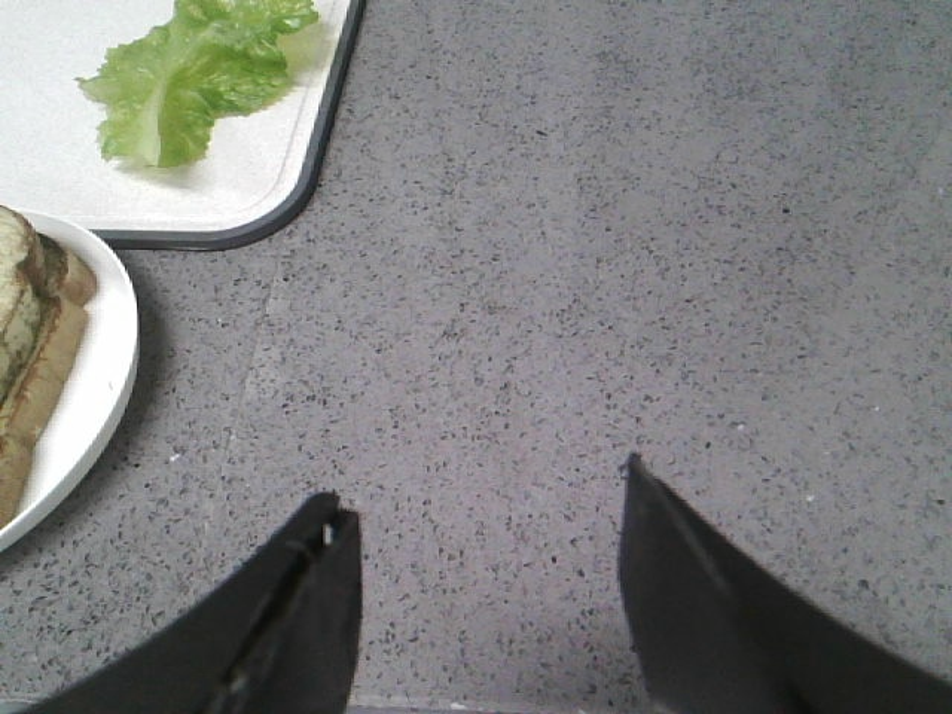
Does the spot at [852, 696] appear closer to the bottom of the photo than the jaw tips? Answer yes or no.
yes
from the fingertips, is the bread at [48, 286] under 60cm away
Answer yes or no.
yes
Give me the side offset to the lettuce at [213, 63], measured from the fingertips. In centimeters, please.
14.4cm to the left
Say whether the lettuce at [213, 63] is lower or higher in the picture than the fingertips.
higher
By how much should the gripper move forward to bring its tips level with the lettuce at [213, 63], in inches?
12.8in
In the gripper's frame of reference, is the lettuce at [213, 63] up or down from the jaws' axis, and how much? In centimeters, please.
7.1cm up
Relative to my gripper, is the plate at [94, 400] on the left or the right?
left
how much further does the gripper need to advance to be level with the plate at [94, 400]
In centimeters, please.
17.4cm
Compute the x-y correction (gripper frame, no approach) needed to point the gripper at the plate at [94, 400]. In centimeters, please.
15.8cm to the left, 5.8cm down
